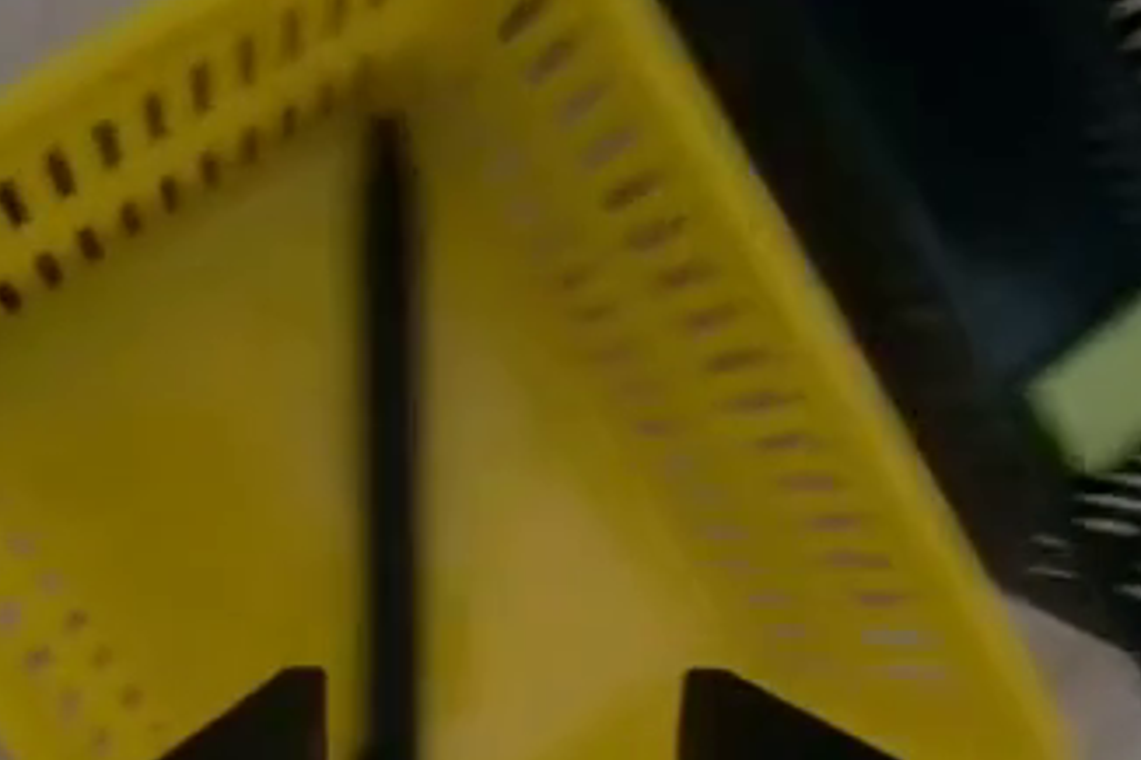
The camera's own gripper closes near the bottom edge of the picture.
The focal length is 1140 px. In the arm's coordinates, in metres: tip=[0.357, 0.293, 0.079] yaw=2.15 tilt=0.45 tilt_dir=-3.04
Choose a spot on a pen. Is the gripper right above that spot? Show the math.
Pen: at (386, 527)
Where the gripper would land: (386, 677)
Offset right in the image ≈ 0.000 m
Offset up in the image ≈ 0.024 m
Image right, in the arm's axes = (cos(yaw), sin(yaw)) = (cos(2.15), sin(2.15)) = (-0.547, 0.837)
Image up, in the arm's axes = (-sin(yaw), cos(yaw)) = (-0.837, -0.547)
Move = offset right × image right + offset up × image up = 0.000 × (-0.547, 0.837) + 0.024 × (-0.837, -0.547) = (-0.020, -0.013) m
New position = tip + move = (0.357, 0.293) + (-0.020, -0.013) = (0.337, 0.280) m
Length of the move = √((-0.020)² + (-0.013)²) = 0.024 m
Lined up (within 0.02 m)? 0.024 ≥ 0.02, so no
